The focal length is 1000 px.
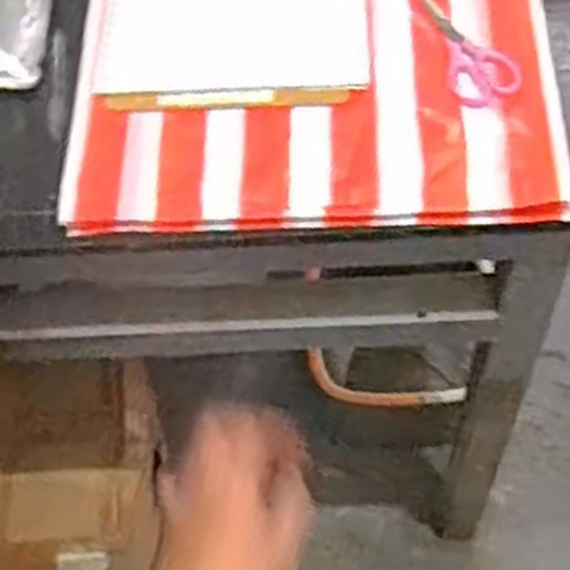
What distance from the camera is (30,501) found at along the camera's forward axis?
52.60 inches

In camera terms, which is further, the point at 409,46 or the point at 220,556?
the point at 409,46

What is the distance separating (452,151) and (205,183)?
19.9cm

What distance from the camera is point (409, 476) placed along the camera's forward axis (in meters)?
1.55

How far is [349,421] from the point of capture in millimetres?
1538

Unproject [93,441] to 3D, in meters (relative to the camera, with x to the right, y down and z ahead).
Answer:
(-0.251, 0.204, 1.330)

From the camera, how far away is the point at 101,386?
133.1 centimetres

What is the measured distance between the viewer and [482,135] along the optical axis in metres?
0.81

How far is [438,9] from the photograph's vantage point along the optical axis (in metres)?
0.88

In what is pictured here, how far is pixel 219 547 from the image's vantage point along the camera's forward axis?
2.066 ft

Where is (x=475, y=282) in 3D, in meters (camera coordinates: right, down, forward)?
(0.174, -0.003, 0.921)

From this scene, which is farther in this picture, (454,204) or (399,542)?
(399,542)

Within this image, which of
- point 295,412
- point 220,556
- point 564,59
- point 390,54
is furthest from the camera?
point 564,59

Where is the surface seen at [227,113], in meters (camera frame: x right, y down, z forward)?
(-0.049, -0.146, 0.843)

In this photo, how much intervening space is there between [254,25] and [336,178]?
0.648ft

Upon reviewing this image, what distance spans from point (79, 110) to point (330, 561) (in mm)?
926

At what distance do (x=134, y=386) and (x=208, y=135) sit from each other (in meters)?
0.62

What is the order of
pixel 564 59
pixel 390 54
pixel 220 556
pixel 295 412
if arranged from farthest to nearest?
pixel 564 59 > pixel 295 412 > pixel 390 54 > pixel 220 556

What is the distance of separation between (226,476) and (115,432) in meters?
0.70

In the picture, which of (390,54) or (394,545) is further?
(394,545)

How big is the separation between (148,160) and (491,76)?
29.7 centimetres

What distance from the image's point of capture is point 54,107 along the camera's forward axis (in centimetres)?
87.2

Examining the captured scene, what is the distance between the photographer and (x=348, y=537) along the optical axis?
157.0 cm
